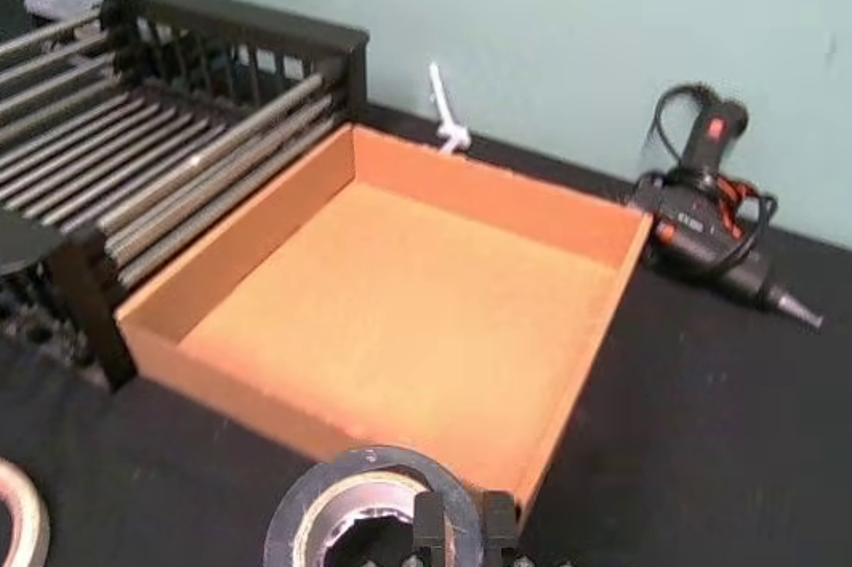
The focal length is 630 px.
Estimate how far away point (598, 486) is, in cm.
27.3
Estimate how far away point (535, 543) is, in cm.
25.3
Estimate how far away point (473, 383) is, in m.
0.31
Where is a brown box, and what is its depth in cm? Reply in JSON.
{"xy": [410, 297], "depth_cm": 35.0}
